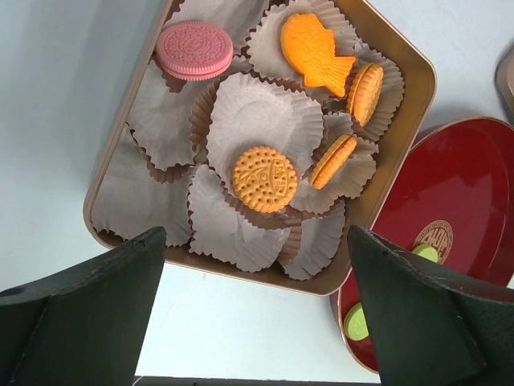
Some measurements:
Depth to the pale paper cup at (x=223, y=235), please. 22.2 centimetres
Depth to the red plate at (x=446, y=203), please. 35.0 centimetres
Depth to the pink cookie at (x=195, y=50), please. 17.8 centimetres
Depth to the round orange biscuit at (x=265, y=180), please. 22.2 centimetres
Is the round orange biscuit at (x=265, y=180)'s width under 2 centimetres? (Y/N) N
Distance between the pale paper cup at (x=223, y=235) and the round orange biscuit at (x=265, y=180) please 4.8 centimetres
